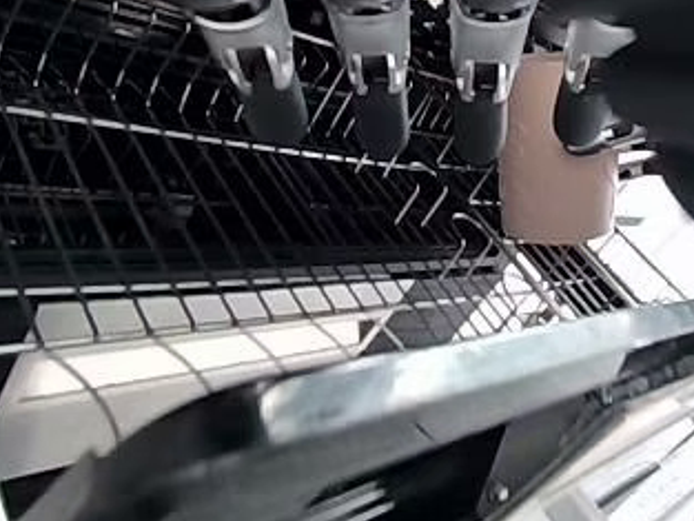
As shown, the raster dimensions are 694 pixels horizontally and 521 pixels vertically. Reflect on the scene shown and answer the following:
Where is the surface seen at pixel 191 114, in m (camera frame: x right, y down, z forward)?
(-0.097, -0.096, 0.478)

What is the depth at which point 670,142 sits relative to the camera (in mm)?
72

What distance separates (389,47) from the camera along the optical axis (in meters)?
0.154

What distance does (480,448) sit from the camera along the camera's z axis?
15.4 centimetres

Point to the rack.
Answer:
[176, 220]

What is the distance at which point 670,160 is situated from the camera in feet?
0.242

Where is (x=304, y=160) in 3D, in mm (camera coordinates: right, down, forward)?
(-30, -74, 528)

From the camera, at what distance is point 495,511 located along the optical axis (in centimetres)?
16.7

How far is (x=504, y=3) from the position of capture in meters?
0.133

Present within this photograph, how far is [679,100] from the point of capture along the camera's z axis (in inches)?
2.60

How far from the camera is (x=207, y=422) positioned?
0.101m

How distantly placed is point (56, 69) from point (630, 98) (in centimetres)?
42.5
